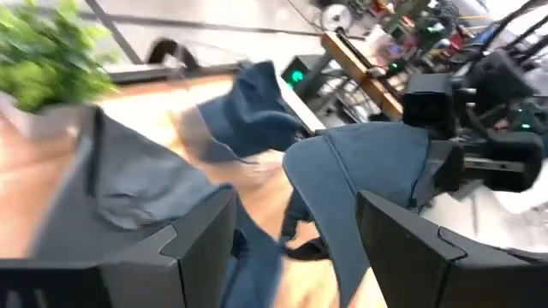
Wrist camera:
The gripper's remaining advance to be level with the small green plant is 7.2 inches.
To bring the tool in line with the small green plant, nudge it left.
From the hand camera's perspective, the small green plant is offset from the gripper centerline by 1.6 inches up.
